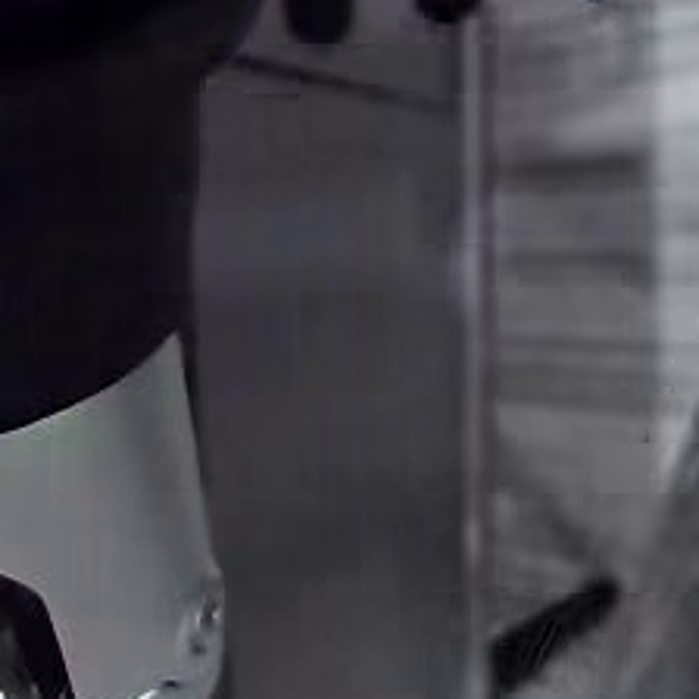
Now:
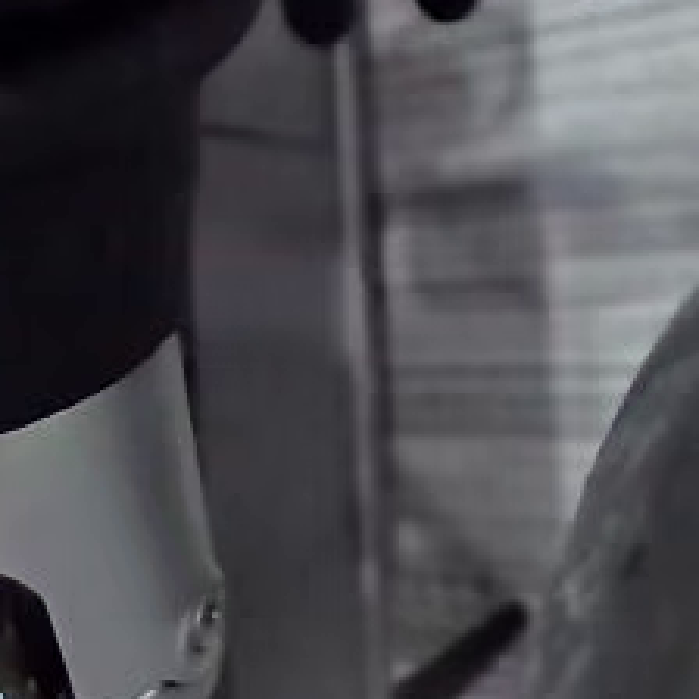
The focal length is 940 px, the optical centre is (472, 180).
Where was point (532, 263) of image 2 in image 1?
[642, 239]
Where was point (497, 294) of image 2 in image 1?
[604, 269]
